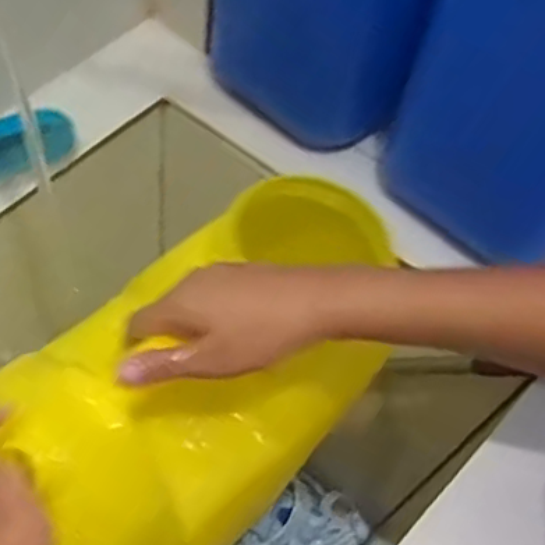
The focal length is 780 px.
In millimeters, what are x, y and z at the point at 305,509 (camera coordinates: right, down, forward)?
(39, 276, 889)

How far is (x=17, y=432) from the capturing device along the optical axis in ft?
1.31

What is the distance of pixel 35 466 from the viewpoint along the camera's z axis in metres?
0.40

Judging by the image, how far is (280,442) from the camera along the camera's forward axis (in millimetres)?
515

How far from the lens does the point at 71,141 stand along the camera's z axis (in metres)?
0.67

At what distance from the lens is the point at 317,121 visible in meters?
0.73

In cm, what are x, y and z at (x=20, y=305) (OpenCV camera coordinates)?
(-25.7, 3.4, 77.7)

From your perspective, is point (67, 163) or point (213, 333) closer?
point (213, 333)

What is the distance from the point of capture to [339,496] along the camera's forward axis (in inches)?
36.72

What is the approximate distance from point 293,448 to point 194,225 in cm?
36.6

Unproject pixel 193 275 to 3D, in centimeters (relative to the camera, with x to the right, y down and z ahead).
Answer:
(-4.7, 0.2, 46.2)

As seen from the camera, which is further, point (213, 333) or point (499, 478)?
point (499, 478)

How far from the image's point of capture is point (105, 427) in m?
0.41

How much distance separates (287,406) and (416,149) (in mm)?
318

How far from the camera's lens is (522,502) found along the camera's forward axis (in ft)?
1.76

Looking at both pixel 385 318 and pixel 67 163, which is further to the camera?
pixel 67 163

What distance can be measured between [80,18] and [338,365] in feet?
1.48

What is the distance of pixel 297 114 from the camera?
725 mm

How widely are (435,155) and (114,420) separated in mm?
430

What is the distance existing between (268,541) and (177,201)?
38.4 centimetres

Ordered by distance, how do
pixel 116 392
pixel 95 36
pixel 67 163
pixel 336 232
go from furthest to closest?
pixel 95 36, pixel 67 163, pixel 336 232, pixel 116 392

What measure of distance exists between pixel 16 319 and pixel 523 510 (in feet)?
1.67

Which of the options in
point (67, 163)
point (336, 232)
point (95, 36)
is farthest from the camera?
point (95, 36)
